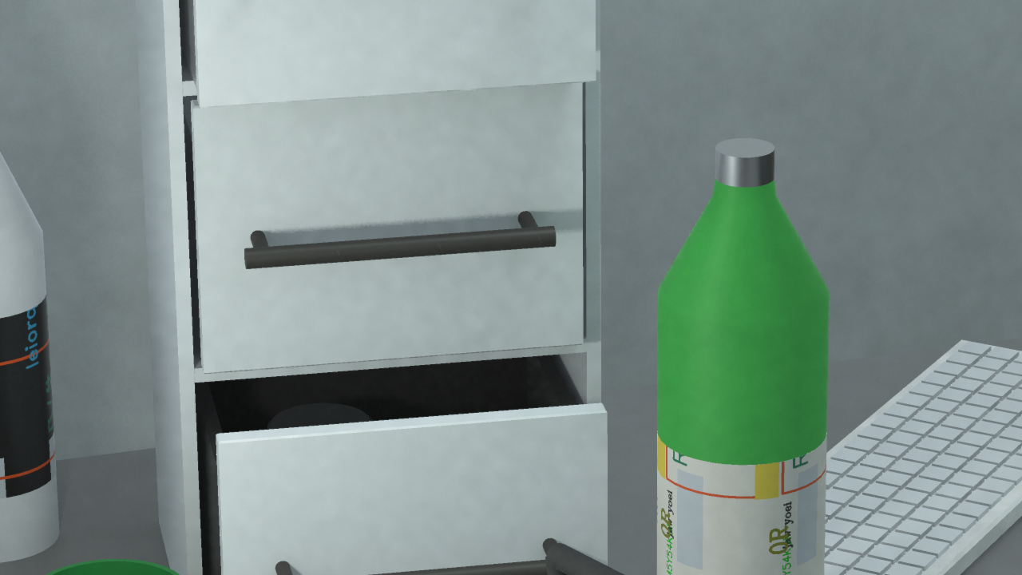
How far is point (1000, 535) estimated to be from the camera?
93.80 inches

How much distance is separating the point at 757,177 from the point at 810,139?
864 millimetres

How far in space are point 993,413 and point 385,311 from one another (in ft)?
1.605

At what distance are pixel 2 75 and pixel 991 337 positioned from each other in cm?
77.2

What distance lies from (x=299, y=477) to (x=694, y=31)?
82.3cm

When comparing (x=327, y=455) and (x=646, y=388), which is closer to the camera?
(x=327, y=455)

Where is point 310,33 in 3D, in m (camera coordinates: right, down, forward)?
(-0.101, -0.128, 2.088)

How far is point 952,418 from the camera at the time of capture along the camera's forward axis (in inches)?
98.65

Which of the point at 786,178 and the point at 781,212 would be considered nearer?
the point at 781,212

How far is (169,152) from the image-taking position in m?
2.148

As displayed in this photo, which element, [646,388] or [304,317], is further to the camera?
[646,388]

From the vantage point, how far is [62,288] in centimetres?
281.0

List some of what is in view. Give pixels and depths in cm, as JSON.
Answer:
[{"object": "keyboard", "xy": [930, 470], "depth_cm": 243.4}]

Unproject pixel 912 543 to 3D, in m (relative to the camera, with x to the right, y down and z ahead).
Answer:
(0.228, 0.145, 2.341)

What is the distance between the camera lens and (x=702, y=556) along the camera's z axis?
212.9 cm

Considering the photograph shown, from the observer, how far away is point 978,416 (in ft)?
8.231

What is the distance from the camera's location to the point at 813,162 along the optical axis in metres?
2.944

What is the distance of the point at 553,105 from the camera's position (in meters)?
2.164
